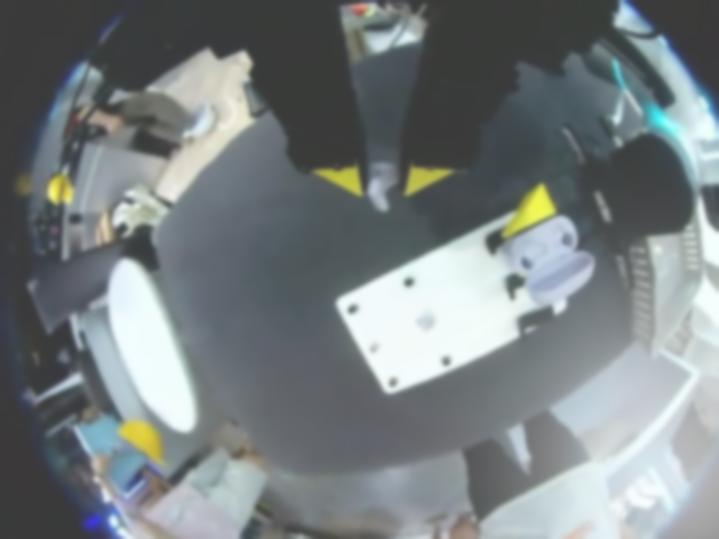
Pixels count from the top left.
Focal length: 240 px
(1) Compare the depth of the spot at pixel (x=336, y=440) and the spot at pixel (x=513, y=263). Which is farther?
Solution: The spot at pixel (x=336, y=440)
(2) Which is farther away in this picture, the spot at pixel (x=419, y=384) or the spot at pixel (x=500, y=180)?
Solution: The spot at pixel (x=419, y=384)
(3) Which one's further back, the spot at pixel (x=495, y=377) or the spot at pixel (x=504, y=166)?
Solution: The spot at pixel (x=495, y=377)
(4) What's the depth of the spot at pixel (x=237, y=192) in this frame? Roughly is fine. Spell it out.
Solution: Twelve inches
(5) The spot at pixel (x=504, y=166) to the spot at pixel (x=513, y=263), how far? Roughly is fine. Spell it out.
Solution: Nine inches
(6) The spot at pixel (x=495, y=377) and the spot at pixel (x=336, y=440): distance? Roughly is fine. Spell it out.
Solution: Twelve inches
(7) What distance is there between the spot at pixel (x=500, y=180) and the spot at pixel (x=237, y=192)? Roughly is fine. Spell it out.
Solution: Fifteen inches
